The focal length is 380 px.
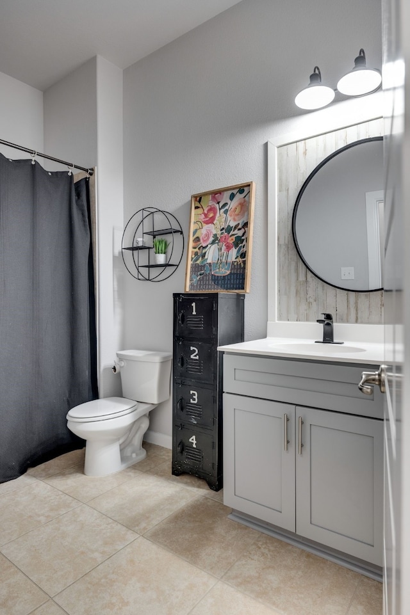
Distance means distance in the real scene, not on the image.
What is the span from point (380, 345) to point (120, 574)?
1.48 meters

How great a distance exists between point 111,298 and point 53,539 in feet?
5.47

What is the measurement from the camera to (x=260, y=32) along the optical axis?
7.41 ft

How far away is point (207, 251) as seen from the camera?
248 cm

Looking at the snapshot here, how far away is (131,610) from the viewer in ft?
4.36

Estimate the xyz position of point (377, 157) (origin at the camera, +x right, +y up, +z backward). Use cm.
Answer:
(83, 73, -184)

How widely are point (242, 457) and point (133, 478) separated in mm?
872

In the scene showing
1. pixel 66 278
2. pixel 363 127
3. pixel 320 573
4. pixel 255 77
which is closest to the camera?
pixel 320 573

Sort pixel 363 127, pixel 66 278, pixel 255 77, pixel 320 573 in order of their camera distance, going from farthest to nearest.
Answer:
pixel 66 278 > pixel 255 77 > pixel 363 127 > pixel 320 573

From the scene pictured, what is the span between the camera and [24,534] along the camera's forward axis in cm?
175

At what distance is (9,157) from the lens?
311 cm

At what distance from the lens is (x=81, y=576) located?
1.49 meters

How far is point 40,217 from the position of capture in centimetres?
258

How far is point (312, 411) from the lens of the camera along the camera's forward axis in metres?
1.56

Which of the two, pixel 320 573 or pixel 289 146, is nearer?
pixel 320 573

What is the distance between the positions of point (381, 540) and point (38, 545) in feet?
4.64

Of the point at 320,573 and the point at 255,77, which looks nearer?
the point at 320,573

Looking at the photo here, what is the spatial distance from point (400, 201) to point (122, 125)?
3.11 metres

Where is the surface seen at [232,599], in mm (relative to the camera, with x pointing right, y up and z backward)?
(101, -1058, -1377)

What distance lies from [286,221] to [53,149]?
7.35ft

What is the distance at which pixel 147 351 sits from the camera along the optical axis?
2.81 meters

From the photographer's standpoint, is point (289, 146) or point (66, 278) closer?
point (289, 146)

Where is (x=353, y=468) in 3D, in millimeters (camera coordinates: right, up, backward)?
(566, -614, -1446)
